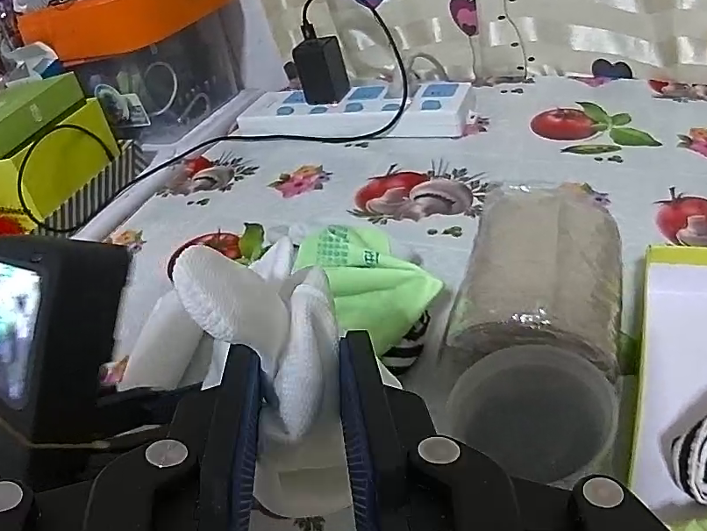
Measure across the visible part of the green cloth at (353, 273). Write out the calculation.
Actual size ≈ 7.8 cm
Edge pixels: (310, 235), (413, 325)
Size in the image = √((413 - 310)² + (325 - 235)²) = 137 px
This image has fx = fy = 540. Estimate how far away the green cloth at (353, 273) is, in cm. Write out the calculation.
Depth = focal length × actual size / size in the image = 540 × 7.8 / 137 = 30.7 cm
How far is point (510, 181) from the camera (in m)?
0.411
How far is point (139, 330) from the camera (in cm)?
38.3
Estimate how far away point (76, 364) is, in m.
0.151
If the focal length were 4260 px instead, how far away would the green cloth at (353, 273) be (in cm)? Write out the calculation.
Depth = focal length × actual size / size in the image = 4260 × 7.8 / 137 = 242.5 cm
